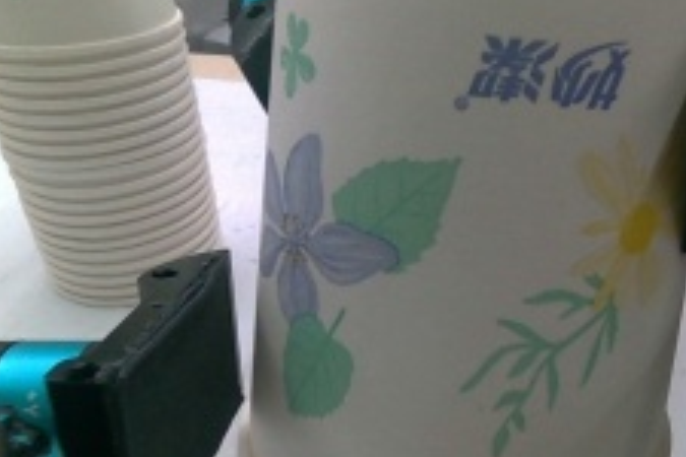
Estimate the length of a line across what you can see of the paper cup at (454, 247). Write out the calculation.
Physical size ≈ 5.3 cm
Endpoints: (265, 232), (684, 266)
Size in the image = √((684 − 265)² + (266 − 232)²) = 420 px
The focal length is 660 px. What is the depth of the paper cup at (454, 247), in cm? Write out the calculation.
Distance = focal length × physical size / size in the image = 660 × 5.3 / 420 = 8.3 cm
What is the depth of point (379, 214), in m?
0.082
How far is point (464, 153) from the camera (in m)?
0.072
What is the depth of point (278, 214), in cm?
7.9
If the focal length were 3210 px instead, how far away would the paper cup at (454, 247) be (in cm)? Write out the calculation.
Distance = focal length × physical size / size in the image = 3210 × 5.3 / 420 = 40.5 cm
